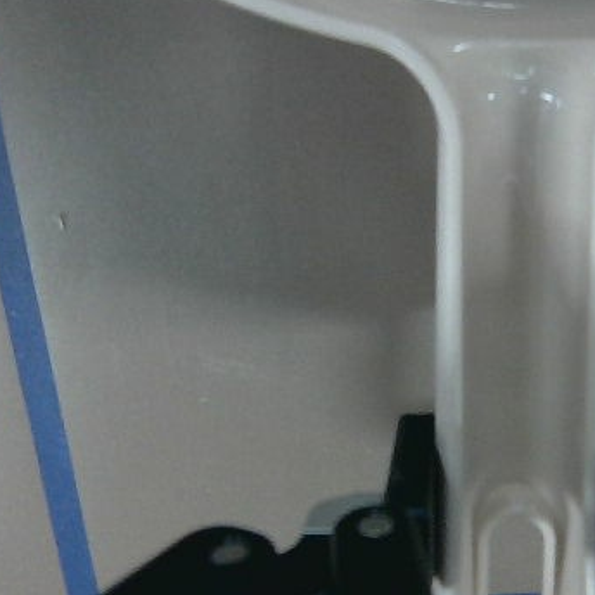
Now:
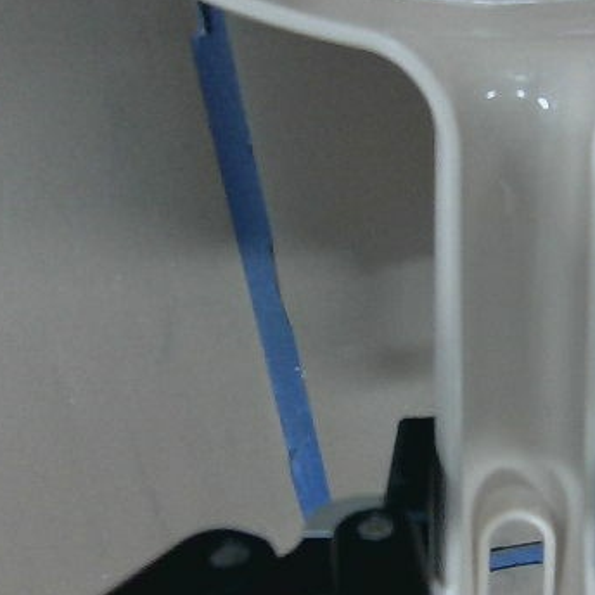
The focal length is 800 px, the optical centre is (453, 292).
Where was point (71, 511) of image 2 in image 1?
out of view
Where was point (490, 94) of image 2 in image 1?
moved
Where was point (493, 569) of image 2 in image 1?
out of view
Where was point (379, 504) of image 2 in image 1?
on the gripper
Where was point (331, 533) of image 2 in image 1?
on the gripper
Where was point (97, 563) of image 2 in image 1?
out of view
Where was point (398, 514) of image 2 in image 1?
on the gripper
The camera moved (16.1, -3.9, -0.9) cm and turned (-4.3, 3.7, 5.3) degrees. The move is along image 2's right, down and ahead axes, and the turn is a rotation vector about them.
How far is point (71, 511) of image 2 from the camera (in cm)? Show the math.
Match in image 1: out of view, so can't triangulate
Depth ~ 24.1 cm
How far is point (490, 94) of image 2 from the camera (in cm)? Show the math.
Match in image 1: it moved, so can't triangulate
Depth ~ 15.5 cm
